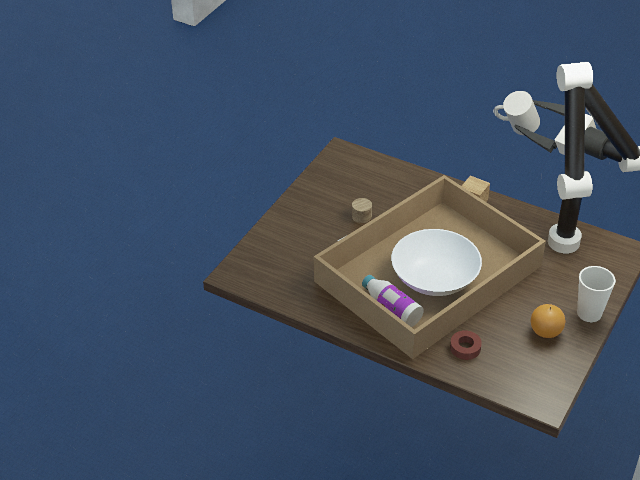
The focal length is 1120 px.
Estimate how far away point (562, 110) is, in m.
2.643
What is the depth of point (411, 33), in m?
4.439
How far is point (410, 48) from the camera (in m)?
4.362
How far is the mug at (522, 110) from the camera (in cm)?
263.7
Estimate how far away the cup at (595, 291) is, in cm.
234.2
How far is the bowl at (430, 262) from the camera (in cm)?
239.1
